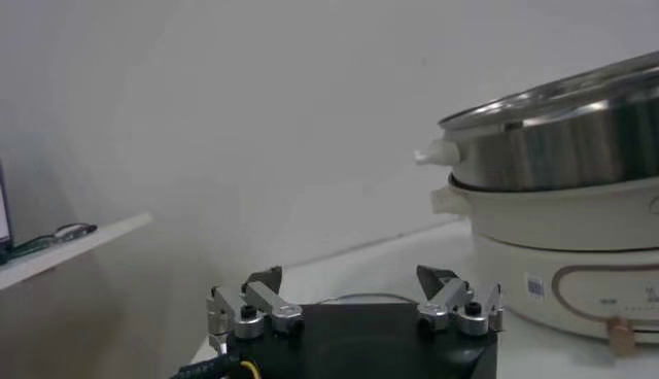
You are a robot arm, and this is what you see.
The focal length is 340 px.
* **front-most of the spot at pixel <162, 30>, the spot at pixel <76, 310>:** The spot at pixel <162, 30>.
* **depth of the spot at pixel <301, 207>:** 70.3 centimeters.
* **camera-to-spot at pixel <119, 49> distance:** 65.8 centimeters.
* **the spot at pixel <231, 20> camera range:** 63.9 centimeters.
